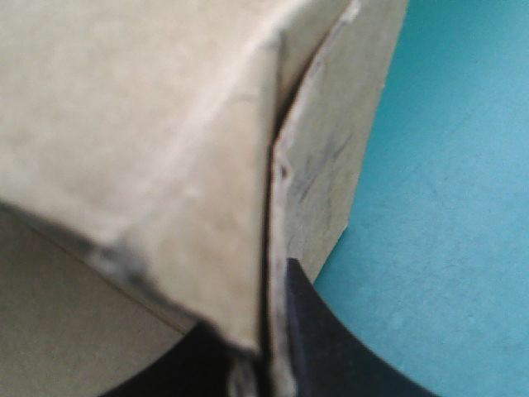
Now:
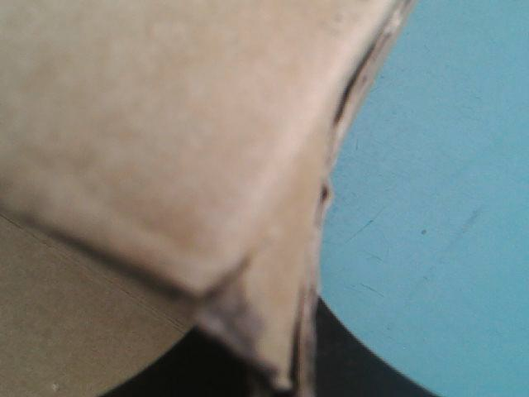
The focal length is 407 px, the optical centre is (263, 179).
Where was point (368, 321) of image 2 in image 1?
out of view
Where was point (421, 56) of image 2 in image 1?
out of view
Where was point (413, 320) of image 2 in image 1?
out of view
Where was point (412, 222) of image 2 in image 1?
out of view
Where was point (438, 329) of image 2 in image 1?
out of view
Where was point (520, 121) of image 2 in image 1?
out of view
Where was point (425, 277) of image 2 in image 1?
out of view
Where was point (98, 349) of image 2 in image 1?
out of view
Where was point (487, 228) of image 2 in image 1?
out of view
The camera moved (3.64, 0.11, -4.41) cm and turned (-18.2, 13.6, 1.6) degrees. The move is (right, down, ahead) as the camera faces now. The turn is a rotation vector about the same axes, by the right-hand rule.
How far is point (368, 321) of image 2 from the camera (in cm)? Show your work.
In image 1: out of view, so can't triangulate
Depth by eye ~ 28.3 cm
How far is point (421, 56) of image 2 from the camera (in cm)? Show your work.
In image 1: out of view, so can't triangulate
Depth by eye ~ 30.2 cm
